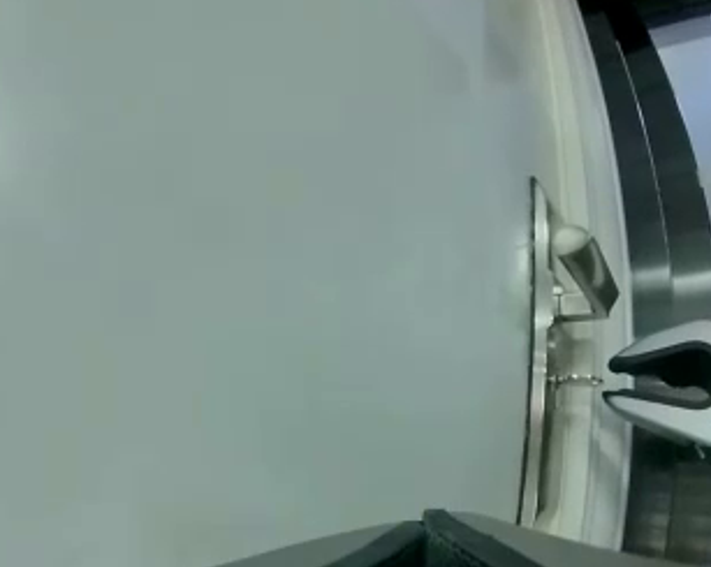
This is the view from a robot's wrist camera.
Of the pair pixel (306, 121) and pixel (633, 468), the one farther out is pixel (633, 468).
The camera sees pixel (466, 378) at a depth of 19.9cm.
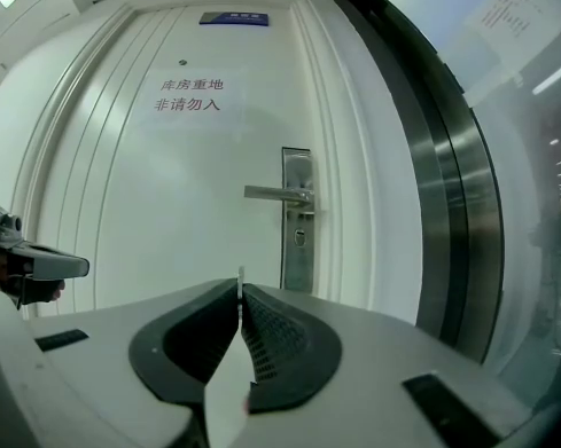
The camera sees pixel (137, 224) at a depth of 30.3cm.
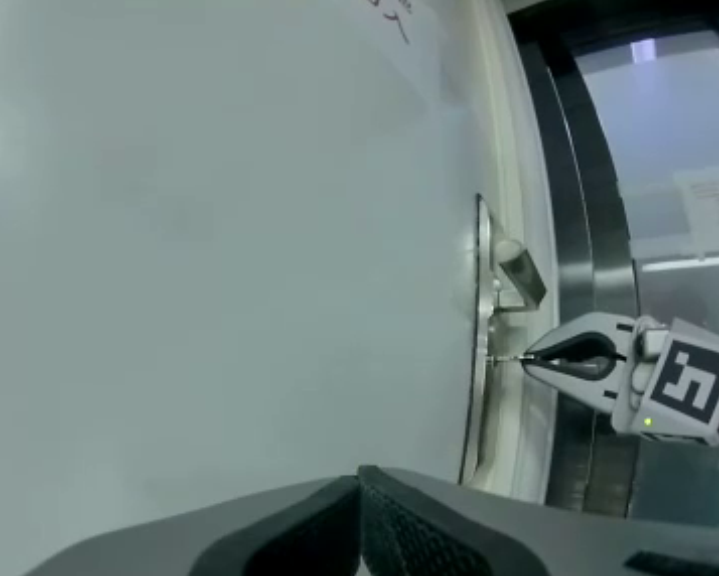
The camera sees pixel (184, 349) at a depth of 10.6cm.
